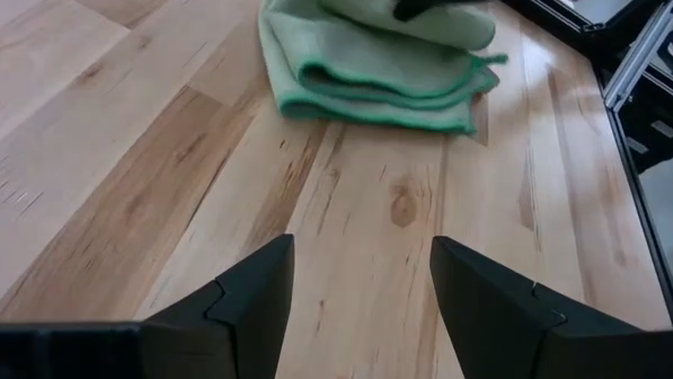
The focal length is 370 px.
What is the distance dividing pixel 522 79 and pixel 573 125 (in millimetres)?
75

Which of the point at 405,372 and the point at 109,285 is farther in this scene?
the point at 405,372

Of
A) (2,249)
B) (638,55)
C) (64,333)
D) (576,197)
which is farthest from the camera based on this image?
(638,55)

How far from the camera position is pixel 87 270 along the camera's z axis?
153 millimetres

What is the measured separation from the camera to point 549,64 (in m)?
0.460

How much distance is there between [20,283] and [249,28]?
0.682ft

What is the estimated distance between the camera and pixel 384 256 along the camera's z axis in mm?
216

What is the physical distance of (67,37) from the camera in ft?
0.664

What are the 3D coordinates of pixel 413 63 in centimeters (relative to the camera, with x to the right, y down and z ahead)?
(6.0, -9.8, 28.4)

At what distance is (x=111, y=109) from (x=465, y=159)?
0.244 meters

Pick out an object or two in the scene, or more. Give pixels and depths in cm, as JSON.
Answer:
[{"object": "light green towel", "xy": [366, 58], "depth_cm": 26.8}]

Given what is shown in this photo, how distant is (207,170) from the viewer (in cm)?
19.8

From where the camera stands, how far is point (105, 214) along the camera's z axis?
0.545 feet

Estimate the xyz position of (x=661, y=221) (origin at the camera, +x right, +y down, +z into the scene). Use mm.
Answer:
(338, 33, 376)

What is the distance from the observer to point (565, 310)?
0.063 metres

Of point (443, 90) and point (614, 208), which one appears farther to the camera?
point (614, 208)

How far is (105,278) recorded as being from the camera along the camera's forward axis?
15.4 cm

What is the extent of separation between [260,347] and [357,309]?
0.419 ft
